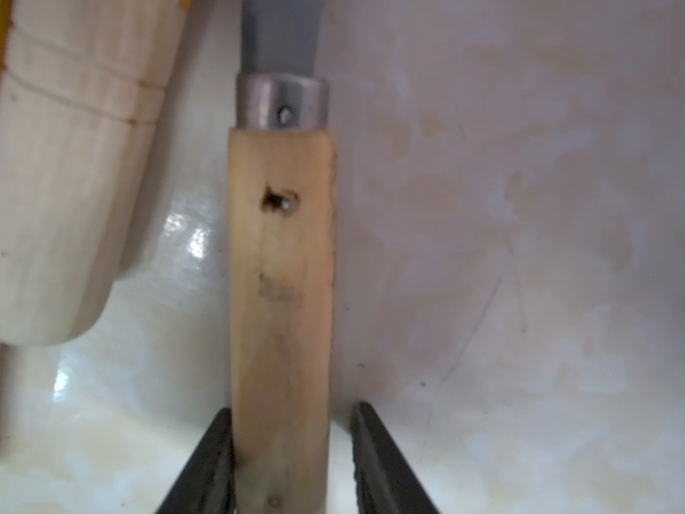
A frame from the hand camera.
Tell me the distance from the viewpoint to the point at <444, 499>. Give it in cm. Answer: roughly 11.0 centimeters
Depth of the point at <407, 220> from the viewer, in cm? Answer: roughly 8.1 centimeters
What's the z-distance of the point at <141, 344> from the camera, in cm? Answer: roughly 8.3 centimeters
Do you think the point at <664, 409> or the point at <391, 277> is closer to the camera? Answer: the point at <391, 277>
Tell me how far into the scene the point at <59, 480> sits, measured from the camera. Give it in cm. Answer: roughly 9.5 centimeters
